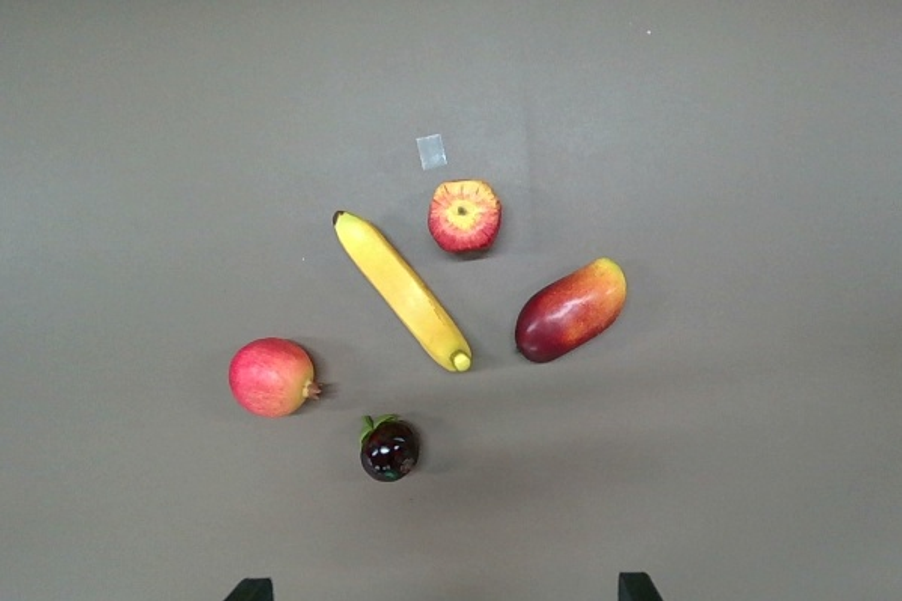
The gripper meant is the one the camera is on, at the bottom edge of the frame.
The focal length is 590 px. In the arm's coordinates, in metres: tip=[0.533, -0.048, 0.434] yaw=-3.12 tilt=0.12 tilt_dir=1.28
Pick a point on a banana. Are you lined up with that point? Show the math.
Banana: pixel (369, 249)
Going straight down, the gripper lands at: (492, 340)
Offset right in the image: about -0.112 m
Offset up in the image: about 0.093 m
Image right, in the arm's axes = (cos(yaw), sin(yaw)) = (cos(-3.12), sin(-3.12)) = (-1.000, -0.022)
Image up, in the arm's axes = (-sin(yaw), cos(yaw)) = (0.022, -1.000)
Move = offset right * image right + offset up * image up = -0.112 * (-1.000, -0.022) + 0.093 * (0.022, -1.000) = (0.114, -0.091) m
New position = tip + move = (0.533, -0.048) + (0.114, -0.091) = (0.647, -0.139) m
Length of the move = sqrt(0.114^2 + (-0.091)^2) = 0.146 m
Lined up (within 0.02 m)? 0.146 >= 0.02, so no
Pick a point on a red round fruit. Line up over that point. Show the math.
Red round fruit: pixel (273, 372)
Going straight down, the gripper lands at: (492, 340)
Offset right in the image: about -0.202 m
Offset up in the image: about -0.017 m
Image right, in the arm's axes = (cos(yaw), sin(yaw)) = (cos(-3.12), sin(-3.12)) = (-1.000, -0.022)
Image up, in the arm's axes = (-sin(yaw), cos(yaw)) = (0.022, -1.000)
Move = offset right * image right + offset up * image up = -0.202 * (-1.000, -0.022) + (-0.017) * (0.022, -1.000) = (0.202, 0.021) m
New position = tip + move = (0.533, -0.048) + (0.202, 0.021) = (0.735, -0.027) m
Length of the move = sqrt(0.202^2 + 0.021^2) = 0.203 m
Lined up before moving (within 0.02 m)? 0.203 >= 0.02, so no
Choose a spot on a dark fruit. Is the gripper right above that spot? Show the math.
Dark fruit: pixel (389, 440)
Going straight down, the gripper lands at: (492, 340)
Offset right in the image: about -0.101 m
Offset up in the image: about -0.089 m
Image right, in the arm's axes = (cos(yaw), sin(yaw)) = (cos(-3.12), sin(-3.12)) = (-1.000, -0.022)
Image up, in the arm's axes = (-sin(yaw), cos(yaw)) = (0.022, -1.000)
Move = offset right * image right + offset up * image up = -0.101 * (-1.000, -0.022) + (-0.089) * (0.022, -1.000) = (0.099, 0.091) m
New position = tip + move = (0.533, -0.048) + (0.099, 0.091) = (0.632, 0.043) m
Length of the move = sqrt(0.099^2 + 0.091^2) = 0.134 m
Lined up (within 0.02 m)? 0.134 >= 0.02, so no
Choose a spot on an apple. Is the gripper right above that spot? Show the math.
Apple: pixel (467, 207)
Going straight down, the gripper lands at: (492, 340)
Offset right in the image: about -0.018 m
Offset up in the image: about 0.128 m
Image right, in the arm's axes = (cos(yaw), sin(yaw)) = (cos(-3.12), sin(-3.12)) = (-1.000, -0.022)
Image up, in the arm's axes = (-sin(yaw), cos(yaw)) = (0.022, -1.000)
Move = offset right * image right + offset up * image up = -0.018 * (-1.000, -0.022) + 0.128 * (0.022, -1.000) = (0.021, -0.128) m
New position = tip + move = (0.533, -0.048) + (0.021, -0.128) = (0.554, -0.176) m
Length of the move = sqrt(0.021^2 + (-0.128)^2) = 0.130 m
Lined up (within 0.02 m)? 0.130 >= 0.02, so no
